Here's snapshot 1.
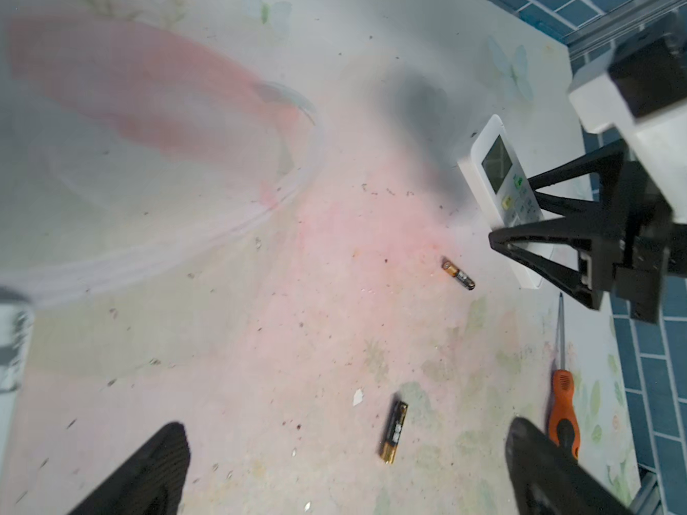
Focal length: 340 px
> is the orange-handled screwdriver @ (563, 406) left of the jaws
no
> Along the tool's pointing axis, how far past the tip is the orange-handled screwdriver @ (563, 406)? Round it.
roughly 9 inches
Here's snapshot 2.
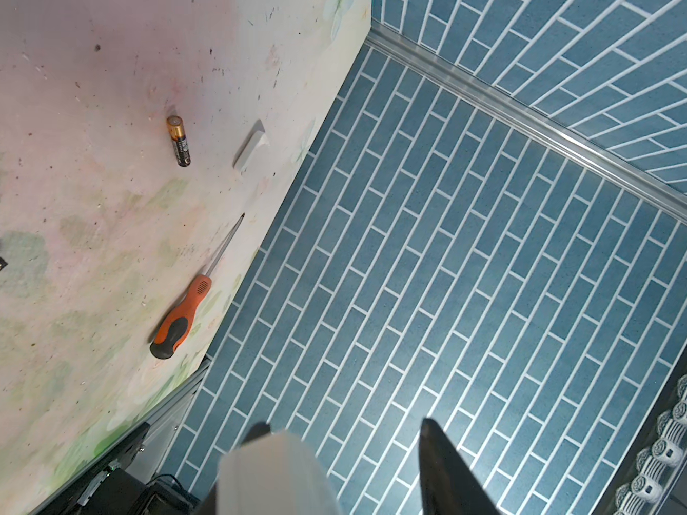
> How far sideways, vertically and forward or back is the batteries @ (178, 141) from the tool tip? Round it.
5 inches left, 1 inch up, 8 inches forward
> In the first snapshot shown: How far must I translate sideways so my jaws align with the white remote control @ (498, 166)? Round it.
5 inches right
